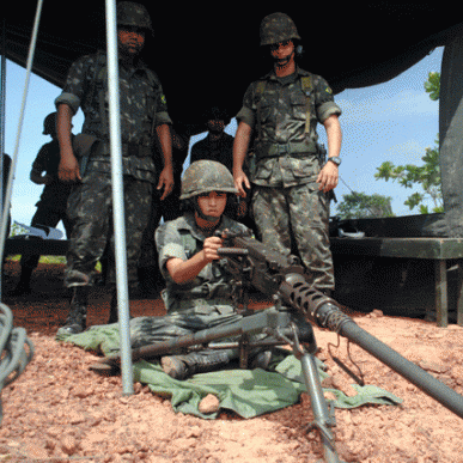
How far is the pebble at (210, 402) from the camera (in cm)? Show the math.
Endpoints: (198, 404), (219, 404)
True span: about 10.3 cm
Span in the image = 219 - 198 = 21 px
Focal length: about 500 px
Distance from the camera = focal length * true span / span in the image = 500 * 10.3 / 21 = 245.2 cm
